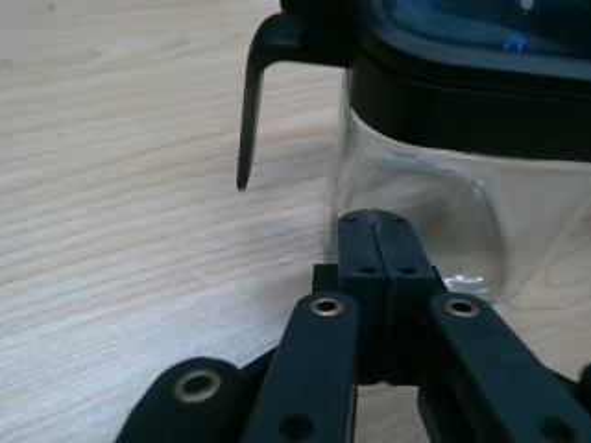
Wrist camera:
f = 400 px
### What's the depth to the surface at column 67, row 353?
Around 124 mm.

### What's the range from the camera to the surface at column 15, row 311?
Around 132 mm.

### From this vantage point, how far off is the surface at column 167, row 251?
Around 148 mm.

